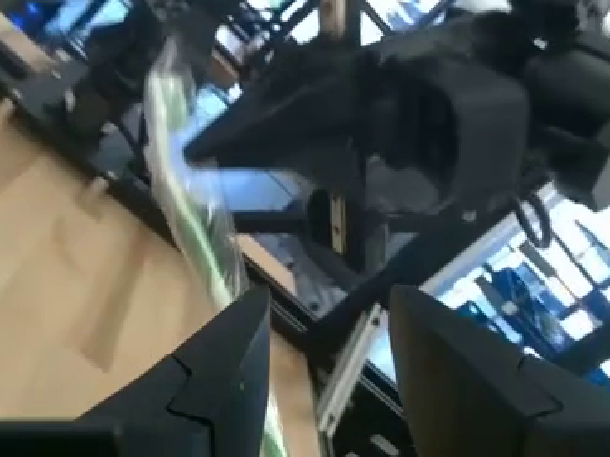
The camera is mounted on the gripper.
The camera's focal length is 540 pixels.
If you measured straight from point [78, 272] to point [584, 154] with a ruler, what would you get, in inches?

13.8 inches

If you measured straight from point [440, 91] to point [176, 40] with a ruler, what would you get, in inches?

11.9 inches

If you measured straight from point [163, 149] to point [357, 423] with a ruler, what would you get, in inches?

21.6 inches

